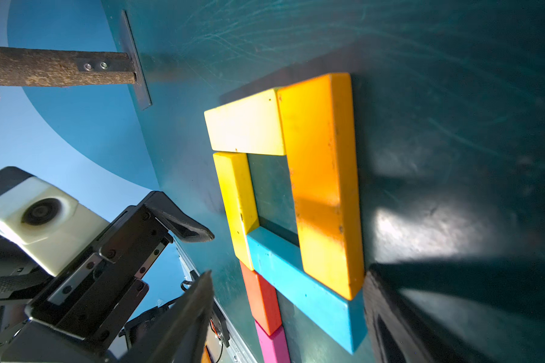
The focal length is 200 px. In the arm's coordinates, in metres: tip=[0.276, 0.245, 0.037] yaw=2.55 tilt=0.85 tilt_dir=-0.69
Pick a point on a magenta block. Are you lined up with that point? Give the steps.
Magenta block: at (272, 343)
Going straight down, the gripper lands at: (306, 272)
Gap right in the image ≈ -0.038 m
Gap up in the image ≈ -0.111 m
Image right, in the arm's axes = (cos(yaw), sin(yaw)) = (cos(2.55), sin(2.55)) = (-0.830, 0.558)
Image up, in the arm's axes = (-sin(yaw), cos(yaw)) = (-0.558, -0.830)
Move = gap right × image right + gap up × image up = -0.038 × (-0.830, 0.558) + (-0.111) × (-0.558, -0.830) = (0.093, 0.071) m
New position = tip + move = (0.276, 0.245) + (0.093, 0.071) = (0.369, 0.316) m
Distance to move = √(0.093² + 0.071²) = 0.117 m
Lined up (within 0.02 m)? 0.117 ≥ 0.02, so no
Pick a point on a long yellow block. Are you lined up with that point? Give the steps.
Long yellow block: at (232, 167)
Going straight down, the gripper lands at: (306, 272)
Gap right in the image ≈ -0.071 m
Gap up in the image ≈ 0.033 m
Image right, in the arm's axes = (cos(yaw), sin(yaw)) = (cos(2.55), sin(2.55)) = (-0.830, 0.558)
Image up, in the arm's axes = (-sin(yaw), cos(yaw)) = (-0.558, -0.830)
Move = gap right × image right + gap up × image up = -0.071 × (-0.830, 0.558) + 0.033 × (-0.558, -0.830) = (0.041, -0.067) m
New position = tip + move = (0.276, 0.245) + (0.041, -0.067) = (0.317, 0.178) m
Distance to move = √(0.041² + (-0.067)²) = 0.079 m
Lined up (within 0.02 m)? 0.079 ≥ 0.02, so no
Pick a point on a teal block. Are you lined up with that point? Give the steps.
Teal block: at (337, 314)
Going straight down, the gripper lands at: (306, 272)
Gap right in the image ≈ 0.020 m
Gap up in the image ≈ -0.010 m
Image right, in the arm's axes = (cos(yaw), sin(yaw)) = (cos(2.55), sin(2.55)) = (-0.830, 0.558)
Image up, in the arm's axes = (-sin(yaw), cos(yaw)) = (-0.558, -0.830)
Move = gap right × image right + gap up × image up = 0.020 × (-0.830, 0.558) + (-0.010) × (-0.558, -0.830) = (-0.011, 0.019) m
New position = tip + move = (0.276, 0.245) + (-0.011, 0.019) = (0.265, 0.264) m
Distance to move = √((-0.011)² + 0.019²) = 0.022 m
Lined up (within 0.02 m)? 0.022 ≥ 0.02, so no
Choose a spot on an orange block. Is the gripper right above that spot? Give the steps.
Orange block: at (262, 296)
Going straight down, the gripper lands at: (306, 272)
Gap right in the image ≈ -0.048 m
Gap up in the image ≈ -0.067 m
Image right, in the arm's axes = (cos(yaw), sin(yaw)) = (cos(2.55), sin(2.55)) = (-0.830, 0.558)
Image up, in the arm's axes = (-sin(yaw), cos(yaw)) = (-0.558, -0.830)
Move = gap right × image right + gap up × image up = -0.048 × (-0.830, 0.558) + (-0.067) × (-0.558, -0.830) = (0.077, 0.029) m
New position = tip + move = (0.276, 0.245) + (0.077, 0.029) = (0.353, 0.274) m
Distance to move = √(0.077² + 0.029²) = 0.082 m
Lined up (within 0.02 m)? 0.082 ≥ 0.02, so no
